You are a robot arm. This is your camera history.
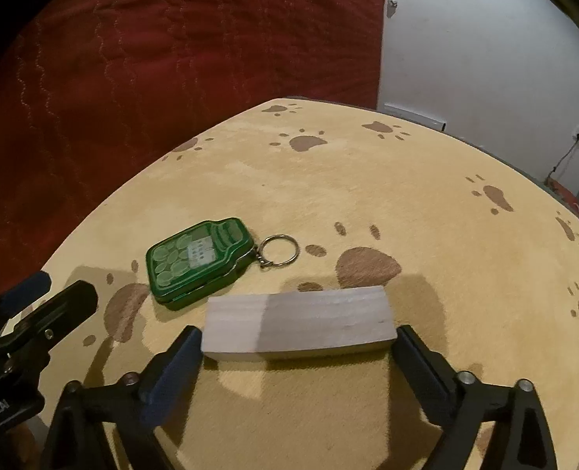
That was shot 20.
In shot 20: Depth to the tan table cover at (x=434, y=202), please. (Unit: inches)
7.0

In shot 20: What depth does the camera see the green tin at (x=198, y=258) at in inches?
5.0

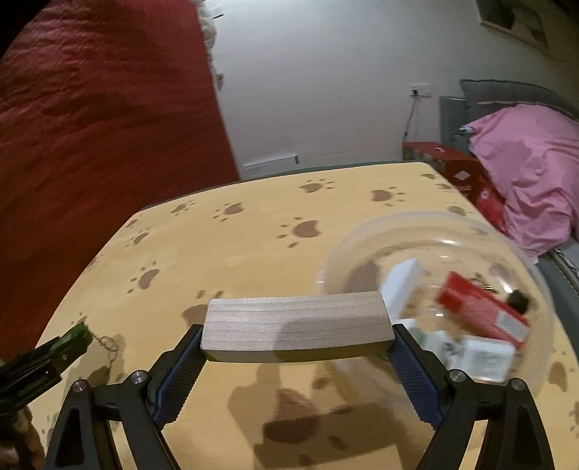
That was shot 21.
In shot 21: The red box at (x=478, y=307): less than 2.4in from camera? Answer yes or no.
no

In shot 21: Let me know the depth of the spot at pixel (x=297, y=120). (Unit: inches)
60.3

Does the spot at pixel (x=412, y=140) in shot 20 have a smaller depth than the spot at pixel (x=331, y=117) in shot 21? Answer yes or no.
yes

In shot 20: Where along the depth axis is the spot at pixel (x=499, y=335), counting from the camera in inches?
3.8

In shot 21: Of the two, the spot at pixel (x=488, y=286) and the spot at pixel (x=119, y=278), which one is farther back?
spot at pixel (x=119, y=278)

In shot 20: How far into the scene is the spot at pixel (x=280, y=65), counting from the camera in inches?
16.5

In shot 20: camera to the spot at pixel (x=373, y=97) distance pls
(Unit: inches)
44.7

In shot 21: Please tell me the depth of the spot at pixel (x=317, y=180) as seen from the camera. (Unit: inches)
18.1

